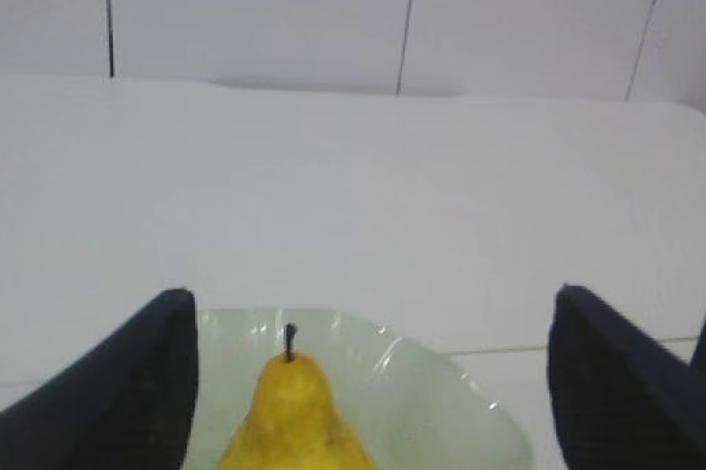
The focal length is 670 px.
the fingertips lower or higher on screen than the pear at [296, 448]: higher
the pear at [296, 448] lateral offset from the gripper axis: left 3 centimetres
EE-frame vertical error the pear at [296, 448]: down 13 centimetres
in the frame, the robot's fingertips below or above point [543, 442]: above
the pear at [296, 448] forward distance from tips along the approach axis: 11 centimetres
